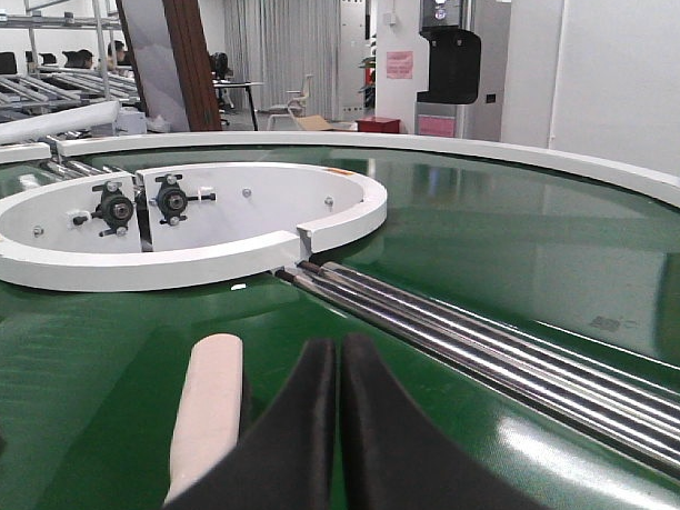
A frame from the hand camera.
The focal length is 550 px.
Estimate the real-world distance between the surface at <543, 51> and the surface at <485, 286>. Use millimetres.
3114 mm
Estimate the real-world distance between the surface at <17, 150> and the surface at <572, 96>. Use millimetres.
2940 mm
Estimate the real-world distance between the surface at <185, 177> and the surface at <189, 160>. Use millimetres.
354 mm
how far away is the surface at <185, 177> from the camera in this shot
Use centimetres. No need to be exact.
112 cm
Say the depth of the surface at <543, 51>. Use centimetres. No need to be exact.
329 cm
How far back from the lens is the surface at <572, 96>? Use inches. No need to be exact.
128 in
